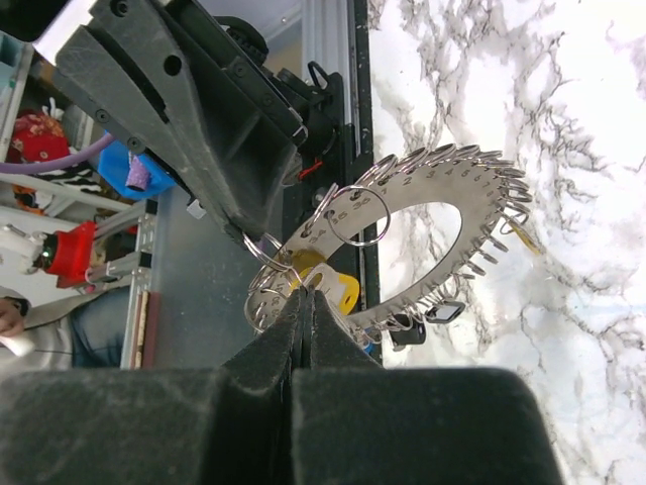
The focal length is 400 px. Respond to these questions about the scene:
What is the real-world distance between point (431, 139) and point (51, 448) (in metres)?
0.463

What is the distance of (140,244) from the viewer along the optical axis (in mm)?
853

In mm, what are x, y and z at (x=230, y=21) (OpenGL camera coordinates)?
(-71, 166, -294)

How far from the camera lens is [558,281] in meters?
0.338

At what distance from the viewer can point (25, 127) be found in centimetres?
177.0

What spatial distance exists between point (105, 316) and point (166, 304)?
1.081 ft

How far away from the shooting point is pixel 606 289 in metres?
0.315

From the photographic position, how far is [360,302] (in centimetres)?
47.0

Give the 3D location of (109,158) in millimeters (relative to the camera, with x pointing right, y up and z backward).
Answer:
(-448, 179, -815)

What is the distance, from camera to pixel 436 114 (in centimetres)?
45.3

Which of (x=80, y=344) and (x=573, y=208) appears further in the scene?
(x=80, y=344)

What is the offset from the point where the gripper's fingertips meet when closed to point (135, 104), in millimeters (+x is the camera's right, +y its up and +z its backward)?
(-72, 77, -13)

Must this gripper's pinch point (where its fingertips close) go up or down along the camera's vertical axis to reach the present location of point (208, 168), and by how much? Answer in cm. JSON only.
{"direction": "up", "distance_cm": 4.7}

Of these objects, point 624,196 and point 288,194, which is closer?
point 624,196

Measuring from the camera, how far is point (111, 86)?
16.4cm

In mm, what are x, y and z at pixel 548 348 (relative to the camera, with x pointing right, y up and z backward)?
(189, -87, -333)

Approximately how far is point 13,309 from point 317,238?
102.7cm

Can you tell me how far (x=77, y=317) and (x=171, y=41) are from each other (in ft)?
3.458

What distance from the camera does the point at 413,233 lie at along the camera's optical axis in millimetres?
439

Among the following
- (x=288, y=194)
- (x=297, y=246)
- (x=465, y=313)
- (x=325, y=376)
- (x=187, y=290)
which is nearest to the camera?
(x=325, y=376)

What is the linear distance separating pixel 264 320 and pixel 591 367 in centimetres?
27.7

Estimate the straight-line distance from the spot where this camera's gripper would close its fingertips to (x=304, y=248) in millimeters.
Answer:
35

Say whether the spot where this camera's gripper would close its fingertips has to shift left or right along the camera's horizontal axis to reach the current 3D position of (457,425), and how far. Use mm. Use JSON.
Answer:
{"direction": "right", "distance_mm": 17}

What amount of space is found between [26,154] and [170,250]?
1.489 meters

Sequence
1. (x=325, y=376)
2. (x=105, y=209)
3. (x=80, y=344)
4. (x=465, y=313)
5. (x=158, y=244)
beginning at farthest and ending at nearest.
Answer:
(x=105, y=209) → (x=80, y=344) → (x=158, y=244) → (x=465, y=313) → (x=325, y=376)

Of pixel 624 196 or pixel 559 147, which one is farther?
pixel 559 147

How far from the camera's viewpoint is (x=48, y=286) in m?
1.456
